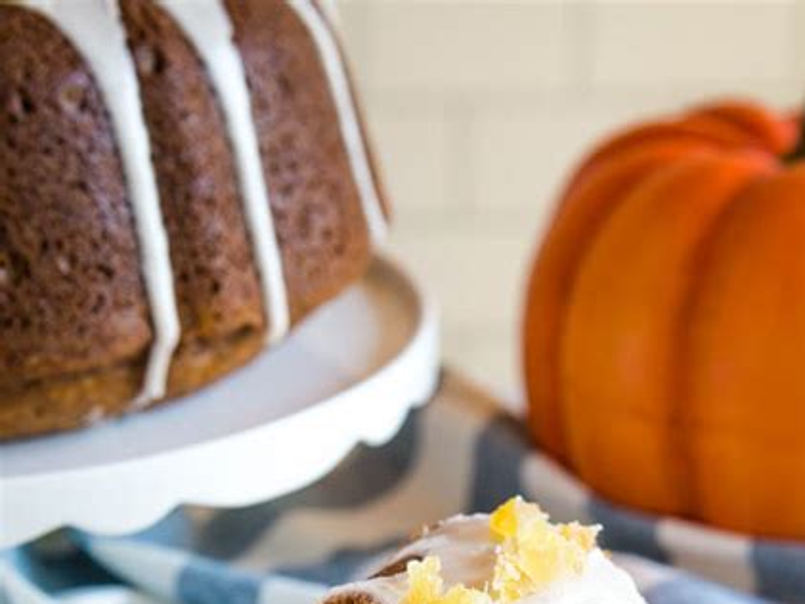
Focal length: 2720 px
Q1. i need the depth for the candied ginger piece at [534, 549]
A1. 43.1 centimeters

Q2. How far away from the viewer does pixel [448, 601] sit?
A2. 41.8 centimeters

Q3. Find the depth of pixel [339, 255].
A3. 57.0 centimeters

Q4. Is the camera more than 150 centimeters away from pixel [737, 394]?
A4. No

Q5. From the camera, how far is pixel [77, 505]?
A5. 49.2 centimeters

